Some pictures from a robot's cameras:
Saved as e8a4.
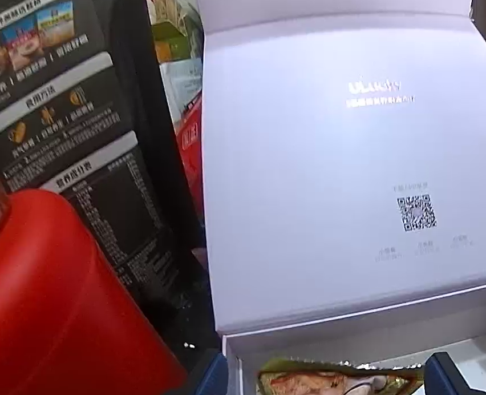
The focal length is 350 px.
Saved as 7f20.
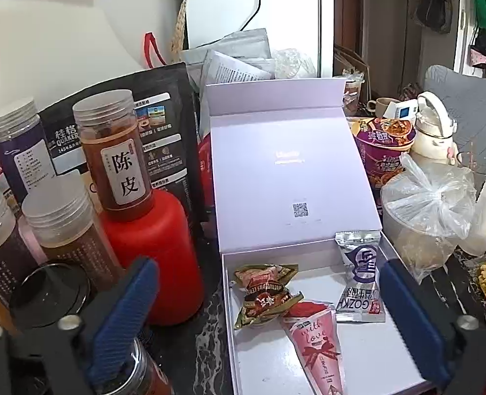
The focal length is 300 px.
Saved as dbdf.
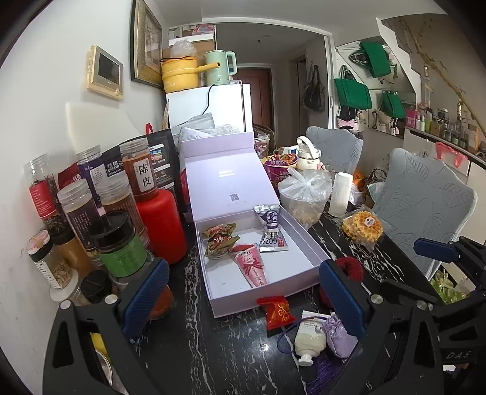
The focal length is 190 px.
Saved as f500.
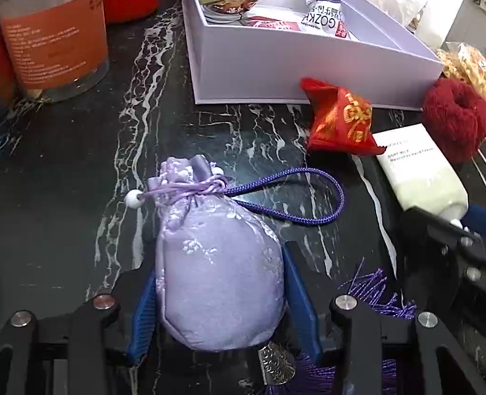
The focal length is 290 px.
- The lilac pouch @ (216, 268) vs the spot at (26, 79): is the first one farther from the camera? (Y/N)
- N.
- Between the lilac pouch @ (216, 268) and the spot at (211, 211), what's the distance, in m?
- 0.021 m.
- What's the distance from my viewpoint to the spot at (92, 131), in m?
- 0.162 m.
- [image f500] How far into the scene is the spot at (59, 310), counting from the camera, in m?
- 0.102 m.
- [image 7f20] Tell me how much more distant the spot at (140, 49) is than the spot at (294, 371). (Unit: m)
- 0.426 m.
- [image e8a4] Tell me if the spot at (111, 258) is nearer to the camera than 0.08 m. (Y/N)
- N.
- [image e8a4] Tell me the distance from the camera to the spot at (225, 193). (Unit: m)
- 0.193 m.
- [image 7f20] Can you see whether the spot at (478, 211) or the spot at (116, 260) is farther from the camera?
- The spot at (478, 211).
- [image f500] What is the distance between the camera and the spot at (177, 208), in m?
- 0.101 m.
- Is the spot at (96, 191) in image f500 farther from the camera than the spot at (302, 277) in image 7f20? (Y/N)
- N.
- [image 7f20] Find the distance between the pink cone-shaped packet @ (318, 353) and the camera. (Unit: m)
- 0.294 m.
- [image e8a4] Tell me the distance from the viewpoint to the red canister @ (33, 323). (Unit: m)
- 0.092 m.
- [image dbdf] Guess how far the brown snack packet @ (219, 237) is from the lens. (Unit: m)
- 0.378 m.
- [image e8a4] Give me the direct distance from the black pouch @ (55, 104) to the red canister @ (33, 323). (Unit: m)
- 0.121 m.
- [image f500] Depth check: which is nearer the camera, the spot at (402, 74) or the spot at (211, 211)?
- The spot at (211, 211).
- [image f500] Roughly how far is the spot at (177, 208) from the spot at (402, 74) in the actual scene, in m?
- 0.214 m.
